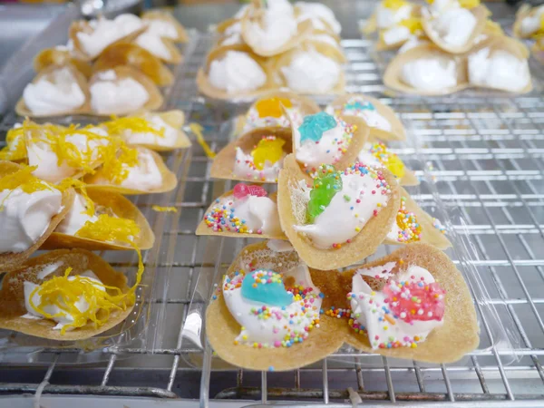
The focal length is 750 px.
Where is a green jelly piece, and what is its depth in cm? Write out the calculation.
Position in the image: (323, 192)
Edge pixels: (308, 221), (335, 171)
Size in the image = √((335 - 308)² + (221 - 171)²) = 57 px
Real size ≈ 2.5 cm
Depth = focal length · real size / size in the image = 750 · 2.5 / 57 = 32.9 cm
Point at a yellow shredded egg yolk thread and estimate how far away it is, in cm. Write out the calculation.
Position in the image: (72, 295)
Edge pixels: (30, 296), (131, 303)
Size in the image = √((131 - 30)² + (303 - 296)²) = 101 px
Real size ≈ 4.4 cm
Depth = focal length · real size / size in the image = 750 · 4.4 / 101 = 32.7 cm
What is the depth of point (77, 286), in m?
0.33
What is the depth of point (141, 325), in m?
0.34
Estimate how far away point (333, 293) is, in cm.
32.9
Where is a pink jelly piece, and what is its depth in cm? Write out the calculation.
Position in the image: (415, 301)
Edge pixels: (383, 292), (443, 305)
Size in the image = √((443 - 383)² + (305 - 292)²) = 61 px
Real size ≈ 2.5 cm
Depth = focal length · real size / size in the image = 750 · 2.5 / 61 = 30.7 cm
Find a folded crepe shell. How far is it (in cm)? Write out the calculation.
Position in the image: (440, 337)
Edge pixels: (315, 283), (476, 321)
Size in the image = √((476 - 315)² + (321 - 283)²) = 165 px
Real size ≈ 7.0 cm
Depth = focal length · real size / size in the image = 750 · 7.0 / 165 = 31.8 cm
